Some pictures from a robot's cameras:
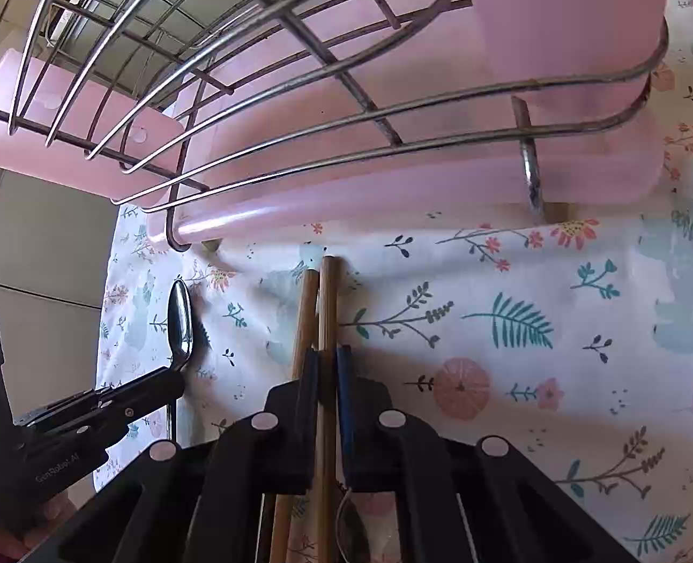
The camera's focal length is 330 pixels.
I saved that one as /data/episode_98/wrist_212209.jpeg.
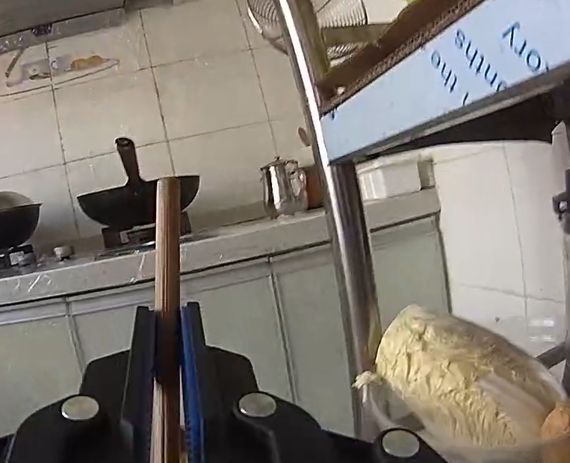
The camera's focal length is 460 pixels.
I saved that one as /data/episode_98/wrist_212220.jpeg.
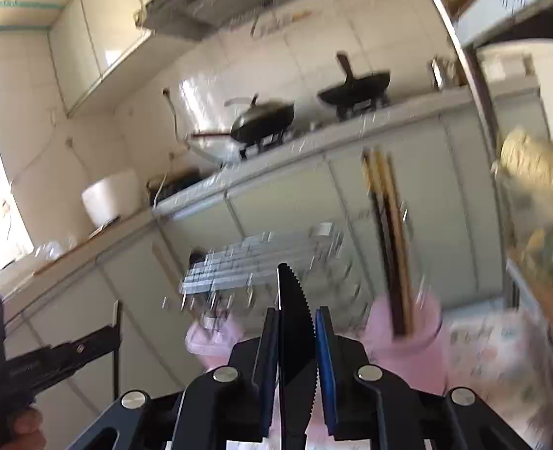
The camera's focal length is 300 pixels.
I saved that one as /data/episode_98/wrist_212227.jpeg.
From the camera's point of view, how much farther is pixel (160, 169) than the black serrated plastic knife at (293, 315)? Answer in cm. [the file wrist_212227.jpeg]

172.9 cm.

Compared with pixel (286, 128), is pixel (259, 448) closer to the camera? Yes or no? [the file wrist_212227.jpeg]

Yes.

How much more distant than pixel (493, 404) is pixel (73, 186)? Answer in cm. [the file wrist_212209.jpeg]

3.0 cm.

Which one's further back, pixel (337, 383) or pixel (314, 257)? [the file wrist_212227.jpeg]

Pixel (314, 257).

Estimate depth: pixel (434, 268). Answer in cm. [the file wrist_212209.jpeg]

12.1 cm.

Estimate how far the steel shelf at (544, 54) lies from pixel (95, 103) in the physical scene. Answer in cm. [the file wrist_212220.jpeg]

140.6 cm.

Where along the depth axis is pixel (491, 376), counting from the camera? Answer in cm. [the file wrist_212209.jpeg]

10.4 cm.

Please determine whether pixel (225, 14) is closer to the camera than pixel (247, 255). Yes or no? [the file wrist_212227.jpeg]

No.

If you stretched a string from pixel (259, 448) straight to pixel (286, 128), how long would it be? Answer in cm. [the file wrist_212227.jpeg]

120.8 cm.

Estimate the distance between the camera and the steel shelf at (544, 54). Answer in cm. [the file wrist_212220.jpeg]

14.7 cm.

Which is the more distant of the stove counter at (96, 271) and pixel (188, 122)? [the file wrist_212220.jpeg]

Pixel (188, 122).

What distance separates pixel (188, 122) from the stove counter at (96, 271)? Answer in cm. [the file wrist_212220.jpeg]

73.1 cm.

